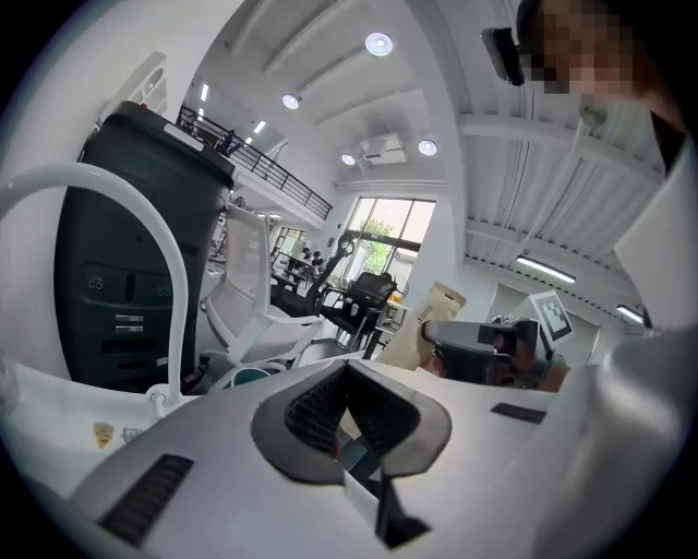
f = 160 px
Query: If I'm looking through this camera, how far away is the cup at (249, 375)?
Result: The depth is 0.25m.
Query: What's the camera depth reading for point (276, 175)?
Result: I'd say 4.55m.
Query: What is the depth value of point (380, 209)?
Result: 5.39m from the camera.
